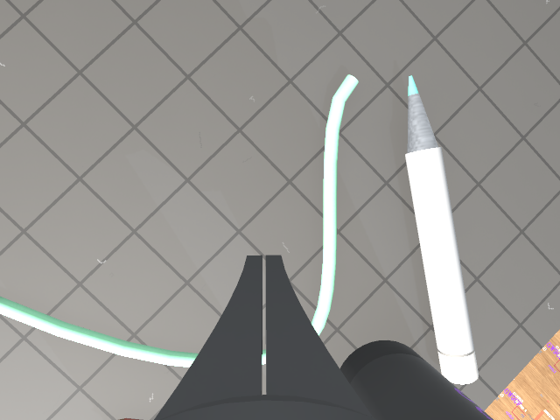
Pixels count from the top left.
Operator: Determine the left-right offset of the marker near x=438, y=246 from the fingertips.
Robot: Right 2.9 inches
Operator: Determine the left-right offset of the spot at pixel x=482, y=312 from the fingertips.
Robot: Right 4.0 inches
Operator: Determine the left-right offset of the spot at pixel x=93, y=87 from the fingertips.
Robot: Left 2.8 inches
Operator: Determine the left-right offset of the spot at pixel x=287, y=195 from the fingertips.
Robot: Right 0.4 inches
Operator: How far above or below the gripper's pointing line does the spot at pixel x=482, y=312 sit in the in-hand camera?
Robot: Down 1.7 inches
